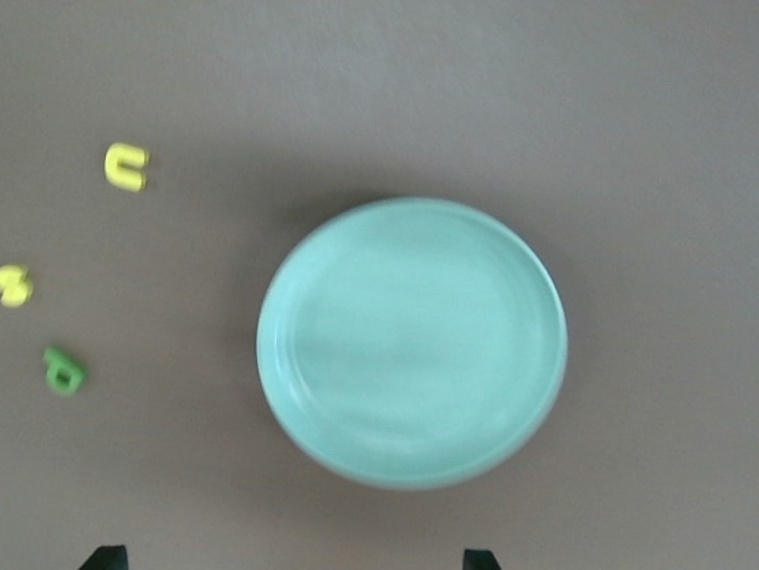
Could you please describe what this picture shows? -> A round turquoise plate sits on a plain grey-brown surface, with a few small, colourful letter-shaped pieces to its left and two dark gripper tips at the bottom edge.
Side offset from my fingertips to the green plate at column 412, row 340? -> 63mm to the right.
Along the gripper's forward direction, how far do the fingertips have left to the green plate at column 412, row 340? -> Approximately 228mm.
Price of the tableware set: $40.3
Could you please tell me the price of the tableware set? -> The tableware set is priced at $40.3.
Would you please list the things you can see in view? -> There is a plate, two yellow letter-shaped pieces, a green letter-shaped piece and two dark gripper tips.
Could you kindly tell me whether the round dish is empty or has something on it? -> It is empty.
